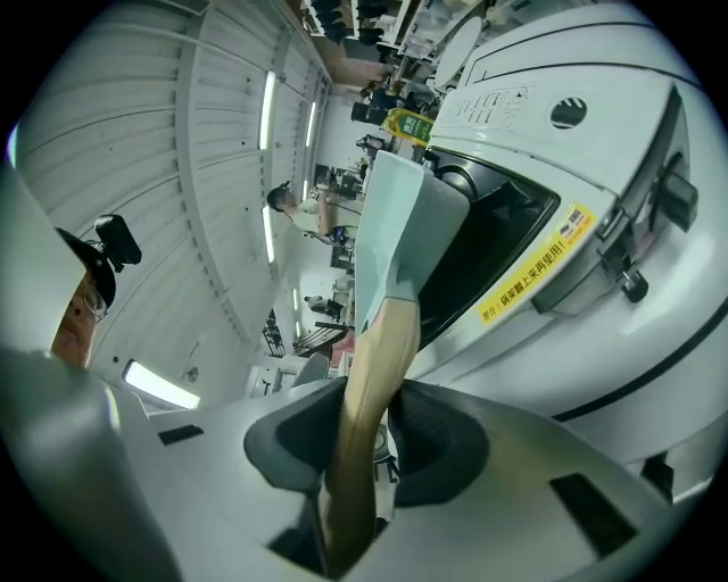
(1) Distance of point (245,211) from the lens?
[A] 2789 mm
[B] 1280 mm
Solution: A
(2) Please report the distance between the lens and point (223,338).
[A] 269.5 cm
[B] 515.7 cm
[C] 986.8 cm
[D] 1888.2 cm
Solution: A
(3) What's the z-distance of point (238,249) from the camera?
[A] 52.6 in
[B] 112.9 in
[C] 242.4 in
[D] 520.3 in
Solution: B
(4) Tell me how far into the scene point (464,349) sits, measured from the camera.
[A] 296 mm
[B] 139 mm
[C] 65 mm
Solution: B
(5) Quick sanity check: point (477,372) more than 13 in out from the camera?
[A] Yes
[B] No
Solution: B
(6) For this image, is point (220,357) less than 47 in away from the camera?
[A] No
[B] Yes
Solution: A
